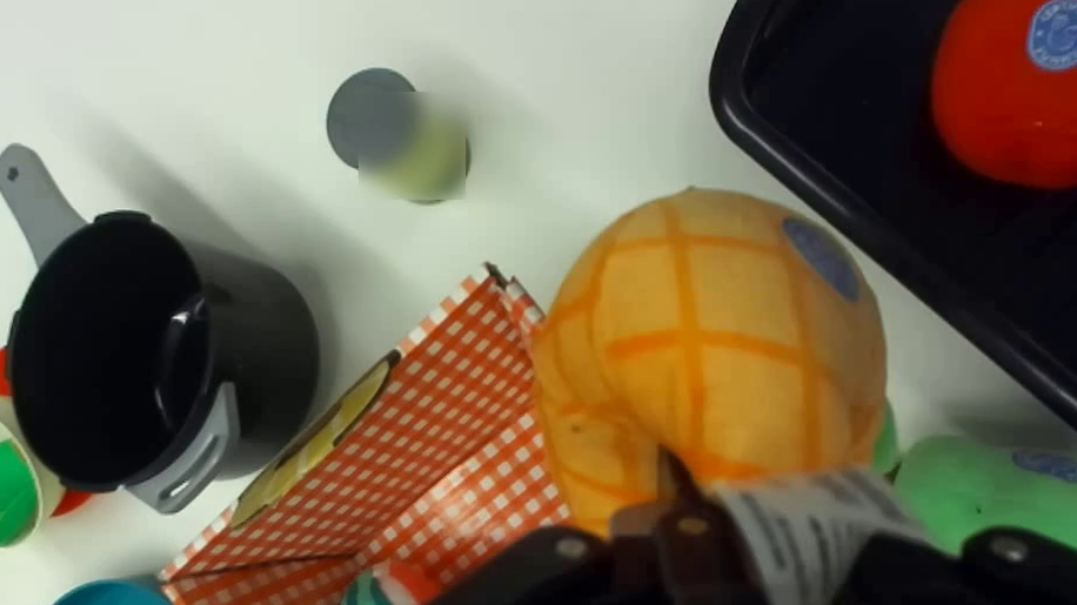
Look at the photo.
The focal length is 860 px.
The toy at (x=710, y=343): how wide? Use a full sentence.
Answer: To fit around the toy at (x=710, y=343), the fingers should spread 64 mm.
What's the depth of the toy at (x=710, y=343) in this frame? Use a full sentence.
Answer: In this image, the depth of the toy at (x=710, y=343) is roughly 136 mm.
